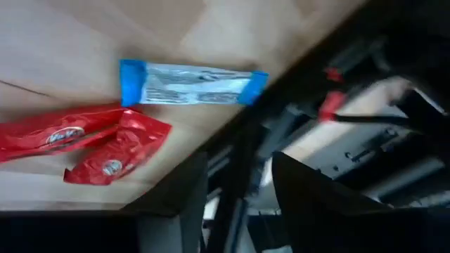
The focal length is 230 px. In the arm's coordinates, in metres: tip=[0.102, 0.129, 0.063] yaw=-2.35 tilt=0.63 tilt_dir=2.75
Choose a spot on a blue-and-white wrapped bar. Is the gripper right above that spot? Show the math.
Blue-and-white wrapped bar: at (191, 83)
Where the gripper would land: (212, 71)
Offset right in the picture ≈ -0.015 m
Offset up in the picture ≈ -0.005 m
Picture right, in the arm's axes = (cos(yaw), sin(yaw)) = (cos(-2.35), sin(-2.35)) = (-0.703, -0.711)
Picture up, in the arm's axes = (-sin(yaw), cos(yaw)) = (0.711, -0.703)
Move = offset right · picture right + offset up · picture up = -0.015 · (-0.703, -0.711) + (-0.005) · (0.711, -0.703) = (0.007, 0.014) m
Goal = tip + move = (0.102, 0.129) + (0.007, 0.014) = (0.109, 0.143) m
Length of the move = √(0.007² + 0.014²) = 0.016 m
Lined up (within 0.02 m)? 0.016 < 0.02, so yes
